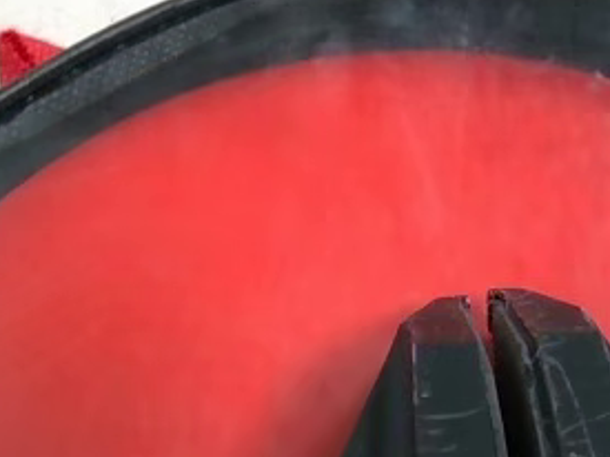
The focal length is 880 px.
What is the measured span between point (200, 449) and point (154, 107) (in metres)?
0.054

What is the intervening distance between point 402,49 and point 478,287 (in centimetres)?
4.3

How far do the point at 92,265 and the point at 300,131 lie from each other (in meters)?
0.035

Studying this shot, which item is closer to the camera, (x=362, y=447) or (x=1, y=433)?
(x=362, y=447)

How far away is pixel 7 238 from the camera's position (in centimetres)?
12.1

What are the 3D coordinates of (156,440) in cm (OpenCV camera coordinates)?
(-1.7, 2.5, 10.4)

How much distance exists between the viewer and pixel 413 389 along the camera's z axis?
0.073 metres

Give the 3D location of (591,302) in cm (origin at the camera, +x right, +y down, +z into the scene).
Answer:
(3.7, 1.0, 11.1)

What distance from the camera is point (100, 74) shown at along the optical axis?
5.34 inches

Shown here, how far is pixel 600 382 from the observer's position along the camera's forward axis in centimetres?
7.2

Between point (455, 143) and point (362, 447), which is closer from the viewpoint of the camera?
point (362, 447)

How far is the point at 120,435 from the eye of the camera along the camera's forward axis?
10.5 cm

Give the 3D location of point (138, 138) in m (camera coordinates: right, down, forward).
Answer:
(-0.024, -0.013, 0.130)

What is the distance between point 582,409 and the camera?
0.226 ft

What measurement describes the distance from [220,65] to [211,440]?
0.060 m

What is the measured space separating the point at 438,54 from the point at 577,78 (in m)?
0.022

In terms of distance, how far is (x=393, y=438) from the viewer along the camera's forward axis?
70 mm

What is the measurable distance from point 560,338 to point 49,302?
6.7 cm

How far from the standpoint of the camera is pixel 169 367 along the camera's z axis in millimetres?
109

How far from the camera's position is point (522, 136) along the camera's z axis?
12.6 cm
